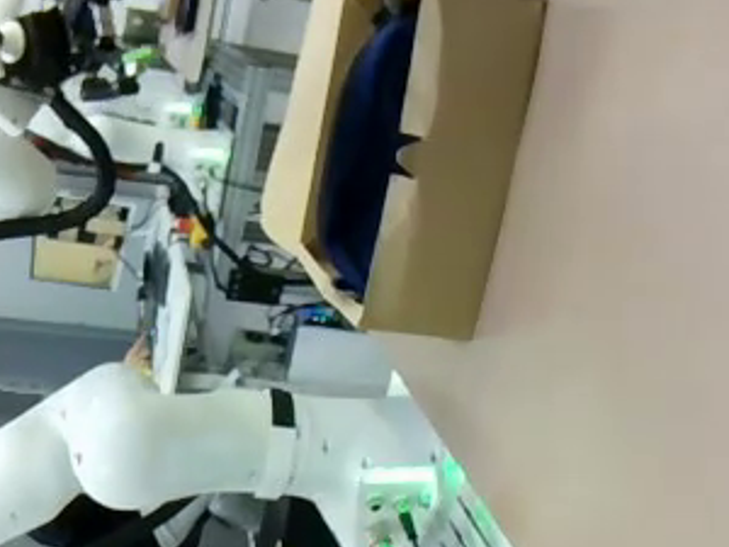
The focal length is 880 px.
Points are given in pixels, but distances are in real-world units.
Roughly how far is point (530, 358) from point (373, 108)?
8.27 inches

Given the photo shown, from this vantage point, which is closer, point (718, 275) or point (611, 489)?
point (718, 275)

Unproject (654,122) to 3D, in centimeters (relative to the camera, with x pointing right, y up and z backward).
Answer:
(15.3, 8.1, -44.8)

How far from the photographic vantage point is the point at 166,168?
7.770ft

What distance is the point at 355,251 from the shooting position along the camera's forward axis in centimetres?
66.4

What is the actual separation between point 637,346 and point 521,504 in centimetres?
14.0

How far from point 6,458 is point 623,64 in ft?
2.114

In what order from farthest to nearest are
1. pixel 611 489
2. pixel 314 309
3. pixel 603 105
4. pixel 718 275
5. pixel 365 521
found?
pixel 314 309 → pixel 365 521 → pixel 603 105 → pixel 611 489 → pixel 718 275

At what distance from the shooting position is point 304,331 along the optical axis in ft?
8.417

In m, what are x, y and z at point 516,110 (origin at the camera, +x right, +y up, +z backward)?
(0.101, 0.108, -0.575)

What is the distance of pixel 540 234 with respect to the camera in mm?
546

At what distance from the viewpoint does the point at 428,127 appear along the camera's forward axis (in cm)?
56.1

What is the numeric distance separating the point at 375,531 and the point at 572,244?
0.502 meters

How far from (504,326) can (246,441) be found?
1.224 ft

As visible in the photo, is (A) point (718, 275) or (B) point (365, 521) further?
(B) point (365, 521)

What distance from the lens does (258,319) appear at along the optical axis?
2.640 m

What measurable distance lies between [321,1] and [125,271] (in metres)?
2.874

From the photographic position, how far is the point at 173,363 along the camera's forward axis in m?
2.461

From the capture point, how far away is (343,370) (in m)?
2.605

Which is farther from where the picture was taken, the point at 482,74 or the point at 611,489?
the point at 482,74

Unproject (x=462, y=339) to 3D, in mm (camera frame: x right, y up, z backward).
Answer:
(70, -45, -621)

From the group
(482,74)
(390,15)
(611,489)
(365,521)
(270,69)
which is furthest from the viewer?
(270,69)

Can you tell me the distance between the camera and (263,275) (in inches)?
93.70
